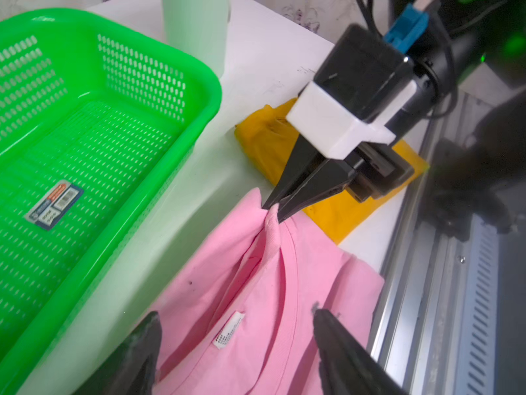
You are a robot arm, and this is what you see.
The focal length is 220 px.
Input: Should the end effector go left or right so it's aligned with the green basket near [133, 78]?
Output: Left.
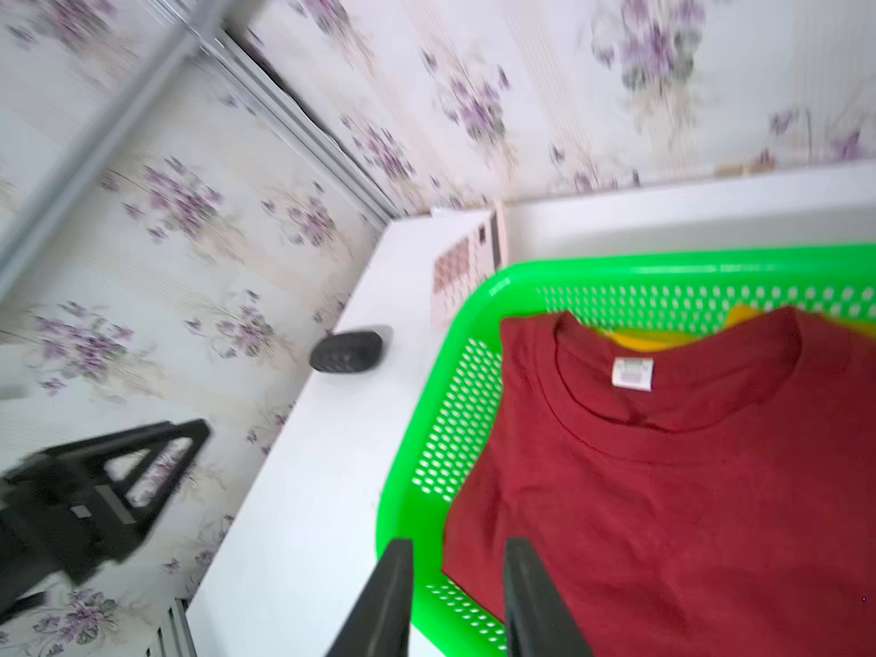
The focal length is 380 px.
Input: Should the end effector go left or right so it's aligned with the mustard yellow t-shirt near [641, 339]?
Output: Right.
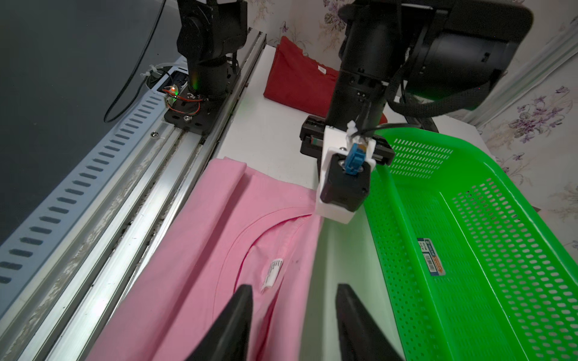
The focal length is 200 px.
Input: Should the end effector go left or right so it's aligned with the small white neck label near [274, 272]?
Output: Left.
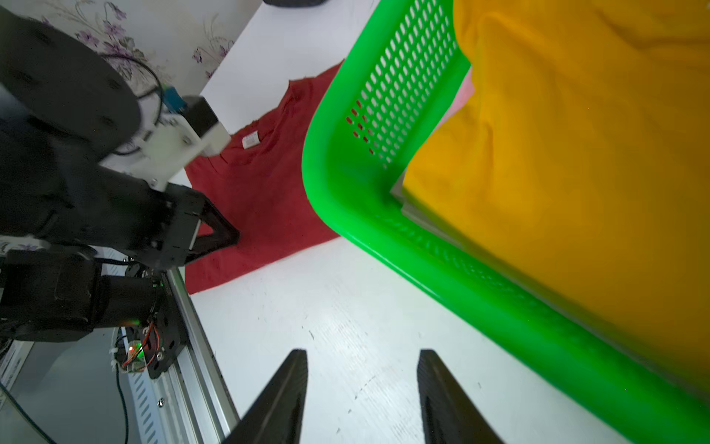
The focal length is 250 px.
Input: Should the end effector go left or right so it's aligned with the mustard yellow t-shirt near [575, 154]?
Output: Right.
